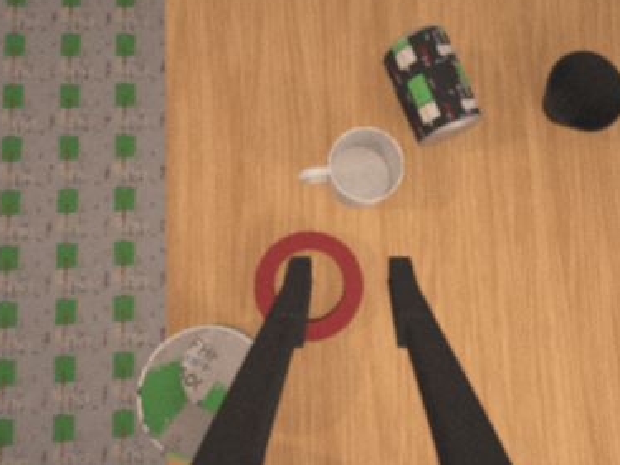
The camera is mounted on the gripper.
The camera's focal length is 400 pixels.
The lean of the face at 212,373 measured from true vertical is 90 deg.
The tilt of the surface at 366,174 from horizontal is 0 deg.
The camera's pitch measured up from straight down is 3 deg.
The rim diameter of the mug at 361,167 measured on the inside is 7.2 cm.
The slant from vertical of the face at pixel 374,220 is 90 deg.
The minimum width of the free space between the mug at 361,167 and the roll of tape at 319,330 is 3.8 cm.
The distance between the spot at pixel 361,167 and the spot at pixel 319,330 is 18.5 cm.
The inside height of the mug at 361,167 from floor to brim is 6.7 cm.
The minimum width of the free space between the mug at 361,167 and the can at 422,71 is 3.2 cm.
